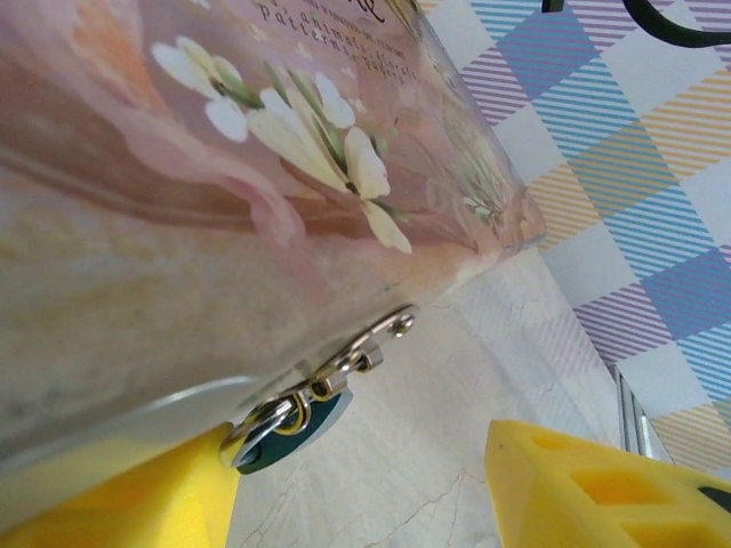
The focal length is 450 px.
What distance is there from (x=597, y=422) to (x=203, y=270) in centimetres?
44.0

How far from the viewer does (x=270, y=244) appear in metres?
0.071

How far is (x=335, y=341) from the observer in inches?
3.24

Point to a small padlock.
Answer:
(287, 421)

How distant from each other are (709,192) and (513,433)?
0.578 m

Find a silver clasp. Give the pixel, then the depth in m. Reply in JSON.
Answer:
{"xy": [366, 348], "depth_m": 0.092}

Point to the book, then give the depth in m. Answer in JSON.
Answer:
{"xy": [230, 171], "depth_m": 0.069}

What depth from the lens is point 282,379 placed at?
0.250ft

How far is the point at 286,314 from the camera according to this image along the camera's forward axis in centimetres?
7.1

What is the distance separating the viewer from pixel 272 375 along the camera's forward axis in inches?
2.77

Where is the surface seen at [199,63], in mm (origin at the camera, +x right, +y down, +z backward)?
(-27, -36, -75)

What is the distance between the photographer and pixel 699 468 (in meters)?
0.577

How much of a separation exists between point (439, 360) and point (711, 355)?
49.9 cm

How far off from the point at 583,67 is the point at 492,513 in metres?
0.528

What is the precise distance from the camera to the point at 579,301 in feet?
1.952

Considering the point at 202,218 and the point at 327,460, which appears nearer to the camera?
the point at 202,218

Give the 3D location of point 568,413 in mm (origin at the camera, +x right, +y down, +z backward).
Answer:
(167, 110, -355)

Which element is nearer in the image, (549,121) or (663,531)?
(663,531)

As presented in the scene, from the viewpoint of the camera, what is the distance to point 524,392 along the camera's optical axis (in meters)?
0.304

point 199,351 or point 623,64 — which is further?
point 623,64
